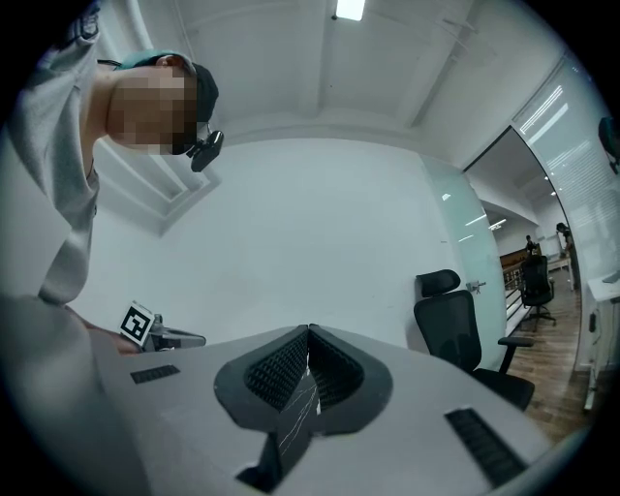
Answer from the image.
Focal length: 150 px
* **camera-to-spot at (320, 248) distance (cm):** 91
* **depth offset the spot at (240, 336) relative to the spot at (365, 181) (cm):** -34
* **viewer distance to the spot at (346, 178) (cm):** 107
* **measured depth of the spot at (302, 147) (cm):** 115
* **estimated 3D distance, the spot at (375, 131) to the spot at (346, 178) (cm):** 129
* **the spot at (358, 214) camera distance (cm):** 99
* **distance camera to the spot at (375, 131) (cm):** 154
